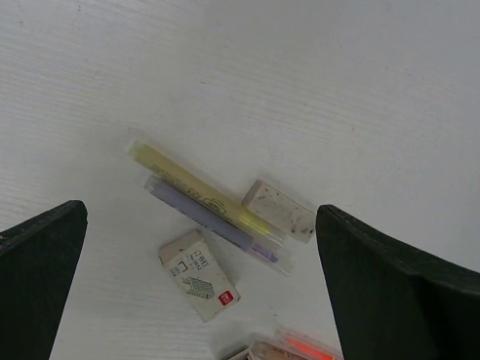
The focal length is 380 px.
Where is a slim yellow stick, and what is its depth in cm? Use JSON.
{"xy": [187, 180], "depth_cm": 23.2}
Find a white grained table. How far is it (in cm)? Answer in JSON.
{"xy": [343, 44], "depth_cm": 24.2}
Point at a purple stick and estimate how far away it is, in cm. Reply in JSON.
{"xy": [241, 237], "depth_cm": 24.9}
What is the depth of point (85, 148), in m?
0.219
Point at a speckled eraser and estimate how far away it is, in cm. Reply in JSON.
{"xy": [277, 210], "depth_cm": 24.8}
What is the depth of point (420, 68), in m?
0.260
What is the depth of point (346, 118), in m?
0.256
